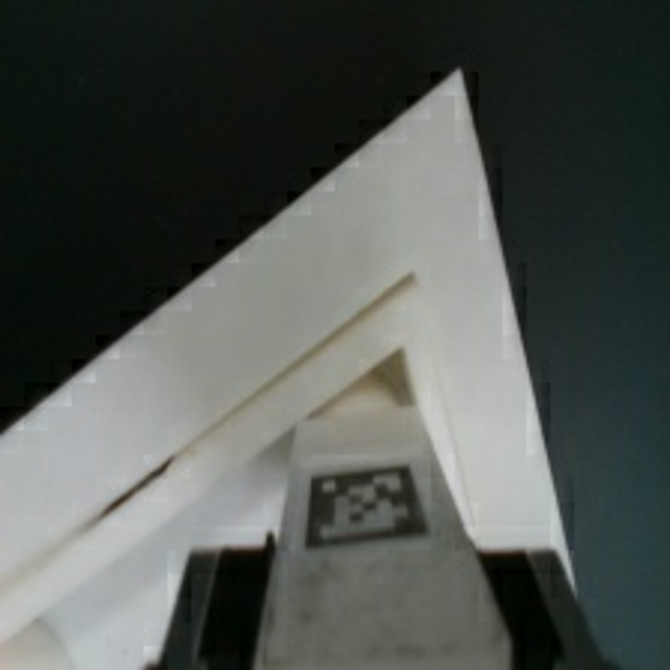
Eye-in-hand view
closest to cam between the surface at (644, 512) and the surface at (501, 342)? surface at (501, 342)
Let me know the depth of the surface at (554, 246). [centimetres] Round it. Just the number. 14
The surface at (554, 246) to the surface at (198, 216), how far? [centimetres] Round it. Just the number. 10
